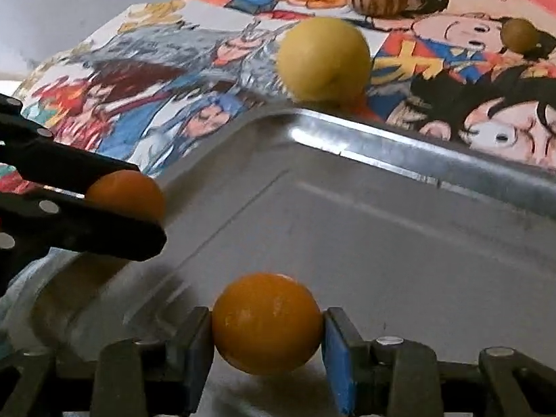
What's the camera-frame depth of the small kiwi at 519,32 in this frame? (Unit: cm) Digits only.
32.4
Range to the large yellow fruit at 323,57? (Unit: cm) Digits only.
27.7
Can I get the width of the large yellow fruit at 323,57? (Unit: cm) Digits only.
5.7
